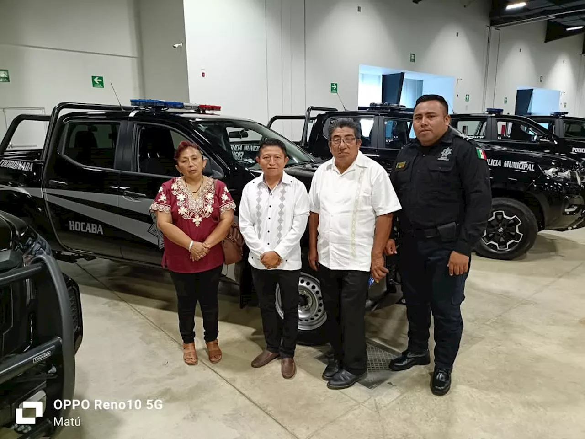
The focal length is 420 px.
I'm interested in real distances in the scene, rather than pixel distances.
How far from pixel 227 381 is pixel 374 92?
12.7 metres

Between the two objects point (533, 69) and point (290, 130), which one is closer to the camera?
point (290, 130)

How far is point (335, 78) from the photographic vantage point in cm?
1027

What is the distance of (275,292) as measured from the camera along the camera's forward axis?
8.99 ft

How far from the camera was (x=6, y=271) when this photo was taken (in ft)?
5.42

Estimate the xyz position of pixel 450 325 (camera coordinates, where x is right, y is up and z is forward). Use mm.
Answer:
(923, -617, 2447)

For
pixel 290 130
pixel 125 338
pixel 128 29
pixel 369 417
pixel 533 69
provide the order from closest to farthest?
pixel 369 417 → pixel 125 338 → pixel 128 29 → pixel 290 130 → pixel 533 69

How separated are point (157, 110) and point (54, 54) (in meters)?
5.15

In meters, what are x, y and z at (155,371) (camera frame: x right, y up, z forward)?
(-0.91, -1.01, 2.79)

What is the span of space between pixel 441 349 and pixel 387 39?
10660 mm

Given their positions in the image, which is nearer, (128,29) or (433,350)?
(433,350)

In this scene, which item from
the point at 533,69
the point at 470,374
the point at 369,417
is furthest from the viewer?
the point at 533,69

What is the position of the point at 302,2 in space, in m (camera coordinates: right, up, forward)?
(0.23, 4.77, 9.22)

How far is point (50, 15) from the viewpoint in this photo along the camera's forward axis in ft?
23.6

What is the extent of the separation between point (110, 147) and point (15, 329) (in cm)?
237

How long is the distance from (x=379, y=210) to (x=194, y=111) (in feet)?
7.92

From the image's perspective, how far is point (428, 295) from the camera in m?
2.60

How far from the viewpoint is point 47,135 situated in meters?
3.83

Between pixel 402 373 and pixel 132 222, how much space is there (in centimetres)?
238

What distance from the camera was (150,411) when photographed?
2.38 meters

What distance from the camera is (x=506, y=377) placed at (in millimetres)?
2674

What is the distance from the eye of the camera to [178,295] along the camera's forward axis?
2.73 metres

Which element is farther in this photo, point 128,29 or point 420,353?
point 128,29
